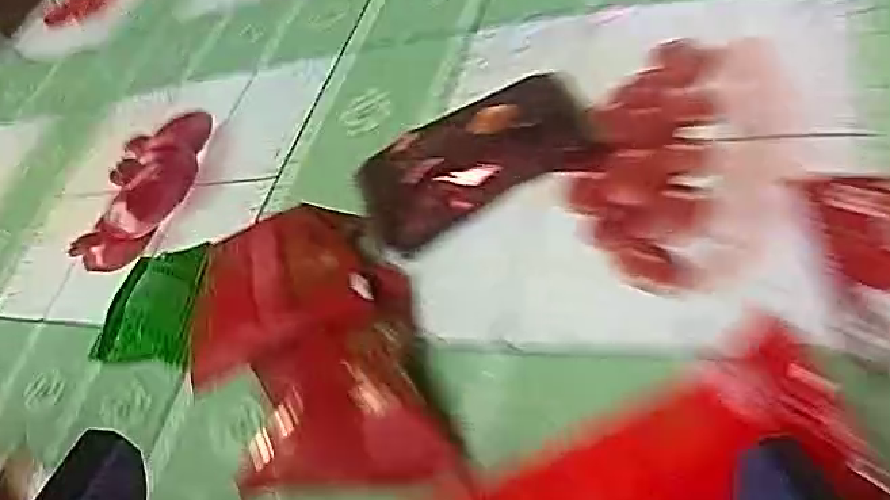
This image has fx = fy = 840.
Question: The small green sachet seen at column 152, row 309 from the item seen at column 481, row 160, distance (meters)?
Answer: From the small green sachet seen at column 152, row 309 to the item seen at column 481, row 160 it is 0.120 m.

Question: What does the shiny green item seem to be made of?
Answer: It seems to be made of thin, glossy plastic or foil.

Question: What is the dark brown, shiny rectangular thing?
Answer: It looks like a small packet in a glossy wrapper.

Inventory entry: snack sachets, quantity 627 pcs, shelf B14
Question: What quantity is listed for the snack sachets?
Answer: 627 pcs

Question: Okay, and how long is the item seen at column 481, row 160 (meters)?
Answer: The span of the item seen at column 481, row 160 along its longest direction is 0.074 m.

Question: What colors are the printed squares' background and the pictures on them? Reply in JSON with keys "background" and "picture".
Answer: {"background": "white", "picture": "red"}

